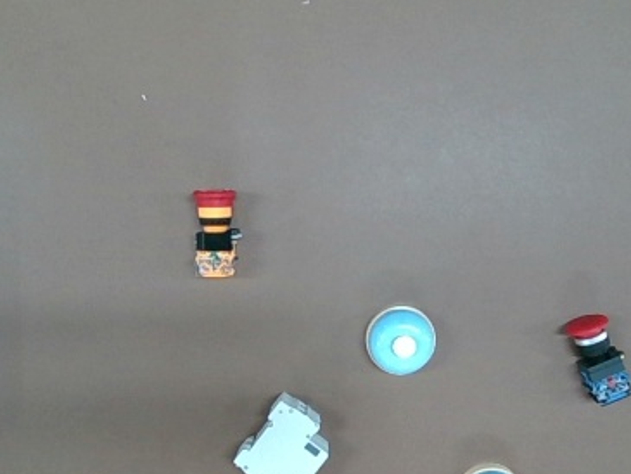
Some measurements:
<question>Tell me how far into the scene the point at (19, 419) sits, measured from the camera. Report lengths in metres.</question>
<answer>0.635 m.</answer>
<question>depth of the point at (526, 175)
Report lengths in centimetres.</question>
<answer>Roughly 61.2 cm from the viewpoint.</answer>
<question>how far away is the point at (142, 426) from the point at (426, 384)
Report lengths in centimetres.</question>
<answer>Around 27.4 cm.</answer>
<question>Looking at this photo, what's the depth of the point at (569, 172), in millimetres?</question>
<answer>About 610 mm from the camera.</answer>
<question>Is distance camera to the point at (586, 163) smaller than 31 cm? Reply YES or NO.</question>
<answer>NO.</answer>
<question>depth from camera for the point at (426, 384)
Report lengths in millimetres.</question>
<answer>Roughly 622 mm.</answer>
